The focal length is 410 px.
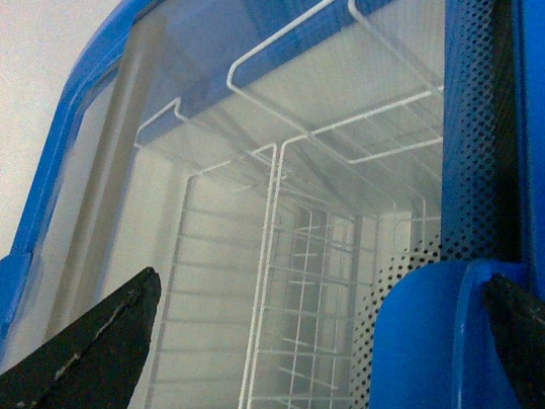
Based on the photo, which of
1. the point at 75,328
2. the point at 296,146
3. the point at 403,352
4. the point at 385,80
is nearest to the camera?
the point at 75,328

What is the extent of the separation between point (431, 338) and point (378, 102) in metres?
0.262

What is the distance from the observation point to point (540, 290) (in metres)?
0.097

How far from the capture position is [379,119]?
0.352 meters

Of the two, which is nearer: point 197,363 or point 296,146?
point 296,146

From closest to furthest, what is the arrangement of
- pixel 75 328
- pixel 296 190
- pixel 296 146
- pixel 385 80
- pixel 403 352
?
1. pixel 75 328
2. pixel 403 352
3. pixel 385 80
4. pixel 296 146
5. pixel 296 190

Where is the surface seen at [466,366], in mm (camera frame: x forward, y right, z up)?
(94, 46, -38)

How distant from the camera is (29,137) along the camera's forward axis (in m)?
0.542

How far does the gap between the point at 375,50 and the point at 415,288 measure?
0.685 ft

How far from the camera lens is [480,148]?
131 millimetres

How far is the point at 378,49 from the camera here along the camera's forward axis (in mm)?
272

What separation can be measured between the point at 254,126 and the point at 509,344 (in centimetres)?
36.1

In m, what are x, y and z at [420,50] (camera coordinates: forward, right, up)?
(0.258, 0.096, 0.101)

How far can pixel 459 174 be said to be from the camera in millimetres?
134

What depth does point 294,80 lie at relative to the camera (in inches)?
13.06

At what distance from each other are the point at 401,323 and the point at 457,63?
0.102 m

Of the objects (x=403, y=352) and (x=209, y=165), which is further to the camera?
(x=209, y=165)

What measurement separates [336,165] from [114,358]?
0.399 m

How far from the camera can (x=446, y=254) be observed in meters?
0.127

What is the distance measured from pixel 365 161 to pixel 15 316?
39.9cm

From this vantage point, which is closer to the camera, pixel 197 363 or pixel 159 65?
pixel 159 65

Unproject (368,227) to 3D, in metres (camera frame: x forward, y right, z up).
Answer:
(0.573, 0.137, -0.032)

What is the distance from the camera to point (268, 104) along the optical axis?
1.237ft
